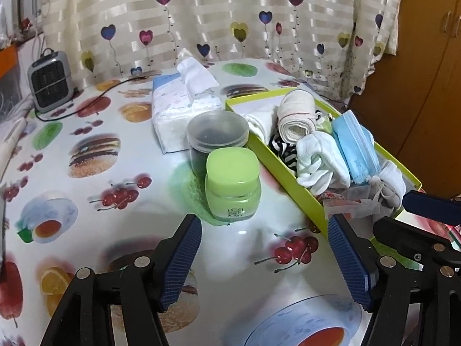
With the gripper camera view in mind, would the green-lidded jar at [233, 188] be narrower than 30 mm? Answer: no
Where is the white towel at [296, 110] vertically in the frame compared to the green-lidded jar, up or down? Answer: up
